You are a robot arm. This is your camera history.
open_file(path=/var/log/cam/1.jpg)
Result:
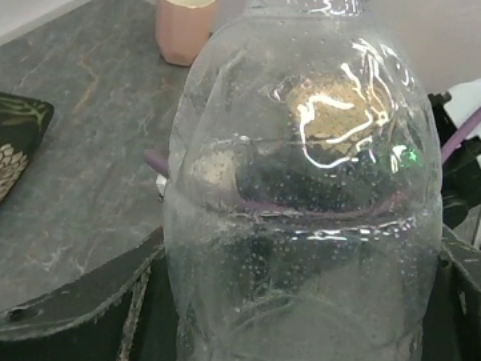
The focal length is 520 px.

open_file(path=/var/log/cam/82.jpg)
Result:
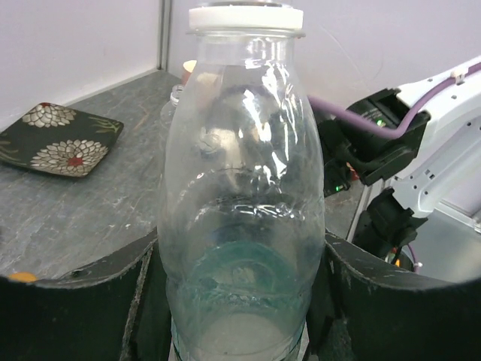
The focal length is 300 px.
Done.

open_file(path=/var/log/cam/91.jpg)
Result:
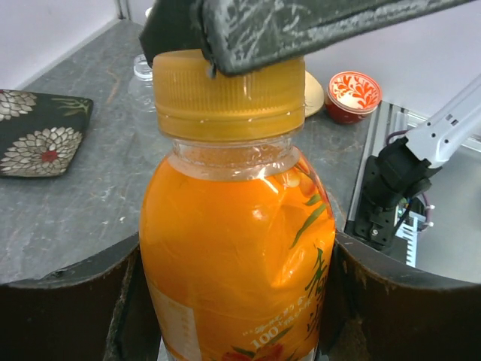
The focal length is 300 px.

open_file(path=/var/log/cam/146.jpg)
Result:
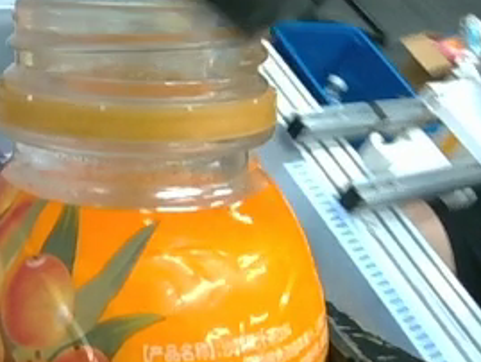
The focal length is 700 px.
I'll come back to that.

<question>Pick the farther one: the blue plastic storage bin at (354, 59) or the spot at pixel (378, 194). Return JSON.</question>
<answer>{"answer": "blue plastic storage bin at (354, 59)"}</answer>
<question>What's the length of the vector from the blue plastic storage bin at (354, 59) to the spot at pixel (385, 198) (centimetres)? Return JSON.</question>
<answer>{"answer_cm": 116.0}</answer>
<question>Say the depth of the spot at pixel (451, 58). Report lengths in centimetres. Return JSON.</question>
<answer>{"answer_cm": 262.4}</answer>
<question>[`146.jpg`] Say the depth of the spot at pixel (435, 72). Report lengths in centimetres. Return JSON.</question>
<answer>{"answer_cm": 255.7}</answer>
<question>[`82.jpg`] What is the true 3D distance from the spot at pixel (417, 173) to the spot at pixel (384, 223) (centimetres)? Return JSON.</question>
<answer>{"answer_cm": 10.0}</answer>
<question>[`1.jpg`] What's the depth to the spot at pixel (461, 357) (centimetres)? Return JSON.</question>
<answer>{"answer_cm": 8.6}</answer>
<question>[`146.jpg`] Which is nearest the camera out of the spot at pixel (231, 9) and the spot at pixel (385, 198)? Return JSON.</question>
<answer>{"answer": "spot at pixel (231, 9)"}</answer>
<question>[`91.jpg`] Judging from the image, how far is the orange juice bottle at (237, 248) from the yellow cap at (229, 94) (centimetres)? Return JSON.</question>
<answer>{"answer_cm": 3.5}</answer>
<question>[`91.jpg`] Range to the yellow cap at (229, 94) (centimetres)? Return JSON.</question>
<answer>{"answer_cm": 6.2}</answer>
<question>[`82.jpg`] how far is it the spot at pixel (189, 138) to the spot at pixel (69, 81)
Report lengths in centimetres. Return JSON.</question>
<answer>{"answer_cm": 78.2}</answer>
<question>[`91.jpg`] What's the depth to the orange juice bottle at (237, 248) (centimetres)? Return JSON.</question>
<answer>{"answer_cm": 7.0}</answer>
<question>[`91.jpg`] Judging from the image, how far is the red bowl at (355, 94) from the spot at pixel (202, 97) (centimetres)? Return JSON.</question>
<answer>{"answer_cm": 69.0}</answer>
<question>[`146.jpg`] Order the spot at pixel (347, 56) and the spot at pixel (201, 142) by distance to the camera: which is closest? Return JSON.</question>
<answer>{"answer": "spot at pixel (201, 142)"}</answer>
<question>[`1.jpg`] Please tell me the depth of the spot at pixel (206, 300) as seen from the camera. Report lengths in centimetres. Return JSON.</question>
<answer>{"answer_cm": 9.1}</answer>
